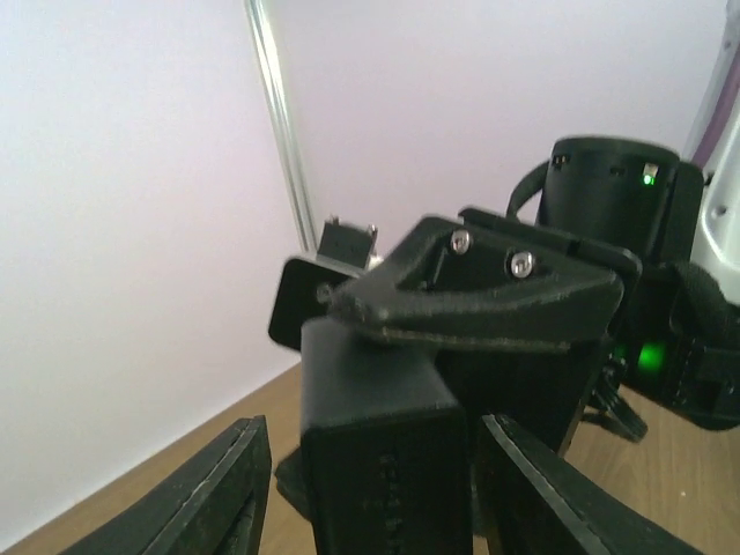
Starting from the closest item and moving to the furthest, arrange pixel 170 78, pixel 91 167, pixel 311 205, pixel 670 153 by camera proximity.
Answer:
pixel 670 153
pixel 91 167
pixel 170 78
pixel 311 205

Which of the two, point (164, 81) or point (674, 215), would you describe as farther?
point (164, 81)

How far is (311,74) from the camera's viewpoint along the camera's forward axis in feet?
2.709

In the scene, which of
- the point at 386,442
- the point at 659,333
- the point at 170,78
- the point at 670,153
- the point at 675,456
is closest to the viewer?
the point at 386,442

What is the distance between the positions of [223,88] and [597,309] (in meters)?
0.813

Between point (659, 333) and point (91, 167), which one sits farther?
point (91, 167)

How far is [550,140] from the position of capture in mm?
630

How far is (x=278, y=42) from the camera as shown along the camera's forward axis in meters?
0.843

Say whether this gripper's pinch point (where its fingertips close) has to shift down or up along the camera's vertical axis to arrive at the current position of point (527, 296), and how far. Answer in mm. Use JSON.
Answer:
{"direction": "up", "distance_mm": 31}

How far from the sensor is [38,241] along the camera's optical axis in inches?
21.93

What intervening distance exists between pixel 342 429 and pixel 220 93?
2.730 ft

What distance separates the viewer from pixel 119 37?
0.635m

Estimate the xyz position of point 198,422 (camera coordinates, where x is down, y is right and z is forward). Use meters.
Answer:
(0.230, -0.279, 0.740)

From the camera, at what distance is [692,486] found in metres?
0.406

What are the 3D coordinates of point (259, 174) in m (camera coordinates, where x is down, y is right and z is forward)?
(-0.204, -0.205, 0.856)

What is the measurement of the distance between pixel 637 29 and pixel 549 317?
1.905ft

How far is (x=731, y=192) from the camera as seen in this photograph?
0.218 metres

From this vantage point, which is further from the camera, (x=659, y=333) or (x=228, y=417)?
(x=228, y=417)

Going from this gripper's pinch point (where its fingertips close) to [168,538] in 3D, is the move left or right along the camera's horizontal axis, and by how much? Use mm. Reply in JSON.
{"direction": "left", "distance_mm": 26}

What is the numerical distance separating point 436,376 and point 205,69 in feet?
2.693

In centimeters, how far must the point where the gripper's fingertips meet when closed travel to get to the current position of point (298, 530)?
41.7

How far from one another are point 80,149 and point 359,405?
0.676 m

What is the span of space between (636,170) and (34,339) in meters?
0.649

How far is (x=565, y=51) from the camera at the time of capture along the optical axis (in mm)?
576

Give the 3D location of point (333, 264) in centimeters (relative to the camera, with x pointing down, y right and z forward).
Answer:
(-0.8, -1.5, 19.3)

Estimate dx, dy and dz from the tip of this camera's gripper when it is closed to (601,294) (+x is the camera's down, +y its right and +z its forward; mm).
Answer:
(-31, 59, 21)

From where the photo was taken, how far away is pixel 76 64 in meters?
0.591
